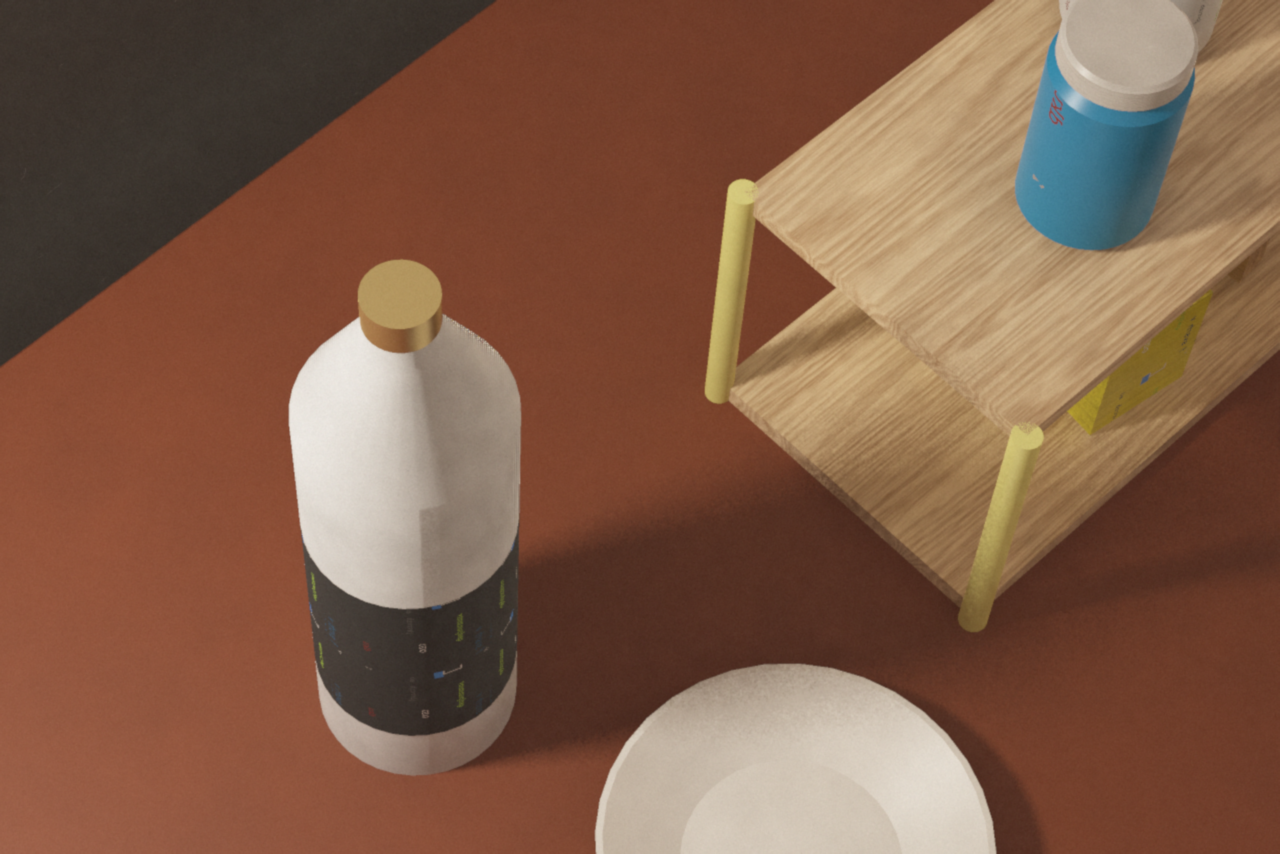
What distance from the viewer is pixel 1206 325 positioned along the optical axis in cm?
142.4

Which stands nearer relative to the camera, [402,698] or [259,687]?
[402,698]

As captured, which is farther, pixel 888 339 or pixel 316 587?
pixel 888 339

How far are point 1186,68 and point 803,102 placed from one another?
35.5 centimetres

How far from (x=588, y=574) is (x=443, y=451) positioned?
10.78 inches

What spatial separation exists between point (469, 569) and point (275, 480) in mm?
243

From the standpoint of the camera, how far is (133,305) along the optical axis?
141.5 centimetres

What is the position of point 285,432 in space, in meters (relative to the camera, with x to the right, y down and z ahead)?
(-0.167, 0.003, 1.382)

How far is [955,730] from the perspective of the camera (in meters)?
1.315

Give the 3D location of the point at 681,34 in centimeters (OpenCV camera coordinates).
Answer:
(2.1, -20.3, 151.8)

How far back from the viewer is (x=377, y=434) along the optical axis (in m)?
1.079

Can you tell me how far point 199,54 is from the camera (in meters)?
1.481

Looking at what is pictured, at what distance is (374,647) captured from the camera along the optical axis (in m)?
1.193

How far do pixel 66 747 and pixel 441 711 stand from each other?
177 millimetres

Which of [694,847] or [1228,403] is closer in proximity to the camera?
[694,847]

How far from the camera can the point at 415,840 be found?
1.276m

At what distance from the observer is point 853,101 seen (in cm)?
150.0

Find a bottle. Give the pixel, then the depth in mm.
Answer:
[410,527], 1106 mm
